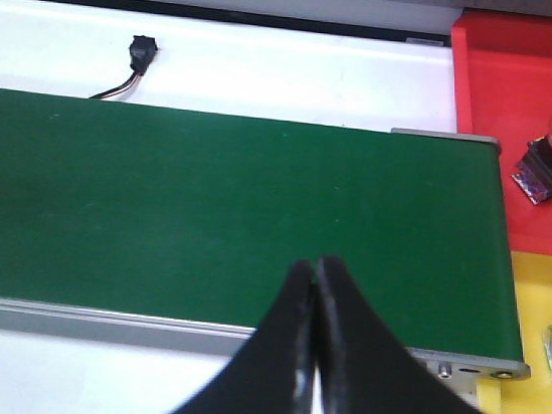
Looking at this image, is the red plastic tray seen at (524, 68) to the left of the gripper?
No.
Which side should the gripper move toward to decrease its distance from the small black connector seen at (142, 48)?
left
